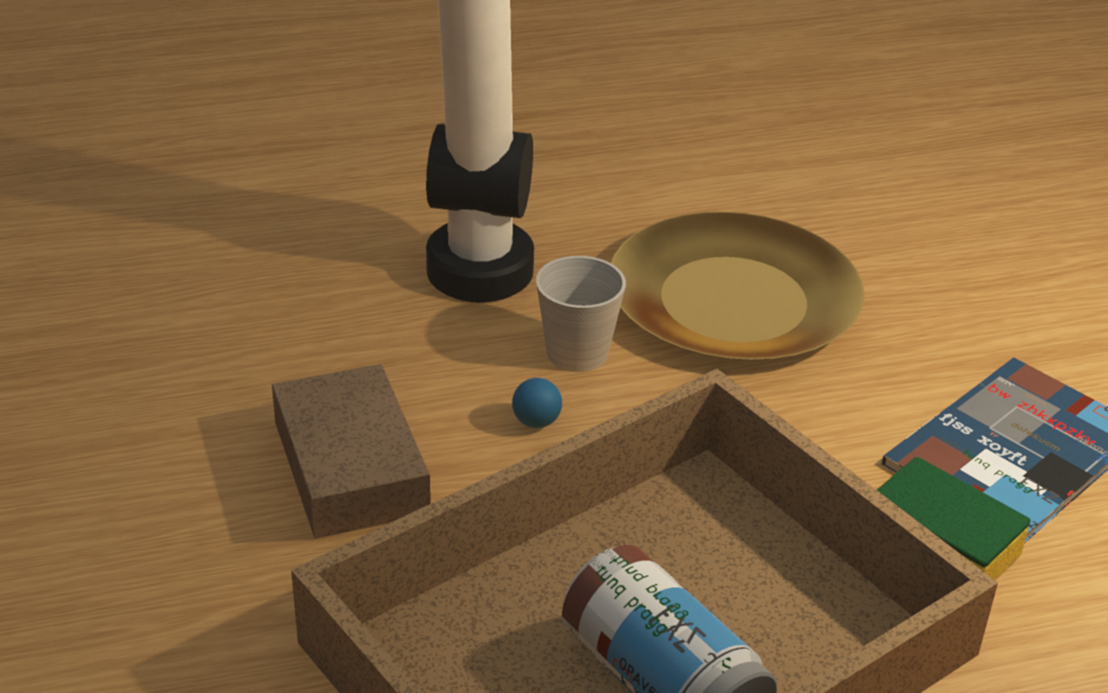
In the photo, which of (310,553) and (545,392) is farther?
(545,392)

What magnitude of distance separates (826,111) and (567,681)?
0.897 meters

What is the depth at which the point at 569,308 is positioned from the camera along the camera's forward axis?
4.655 ft

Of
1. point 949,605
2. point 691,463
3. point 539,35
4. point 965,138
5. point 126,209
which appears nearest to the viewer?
point 949,605

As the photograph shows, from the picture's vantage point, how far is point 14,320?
4.949ft

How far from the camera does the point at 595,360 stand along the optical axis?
146.9 centimetres

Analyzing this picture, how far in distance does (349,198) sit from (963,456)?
0.676 m

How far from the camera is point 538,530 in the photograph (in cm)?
130.0

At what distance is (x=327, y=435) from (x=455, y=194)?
282 mm

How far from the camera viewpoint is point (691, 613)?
113.4cm

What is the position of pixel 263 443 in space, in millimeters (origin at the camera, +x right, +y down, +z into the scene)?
(-243, 81, 1383)

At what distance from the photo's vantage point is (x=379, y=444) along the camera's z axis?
4.334 ft

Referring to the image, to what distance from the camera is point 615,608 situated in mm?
1147

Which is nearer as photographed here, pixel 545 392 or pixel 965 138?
pixel 545 392

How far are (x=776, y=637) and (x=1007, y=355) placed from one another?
0.433 m

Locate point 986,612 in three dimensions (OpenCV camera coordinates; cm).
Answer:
(31.0, 19.1, 118.9)

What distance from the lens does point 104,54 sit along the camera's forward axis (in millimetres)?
1919
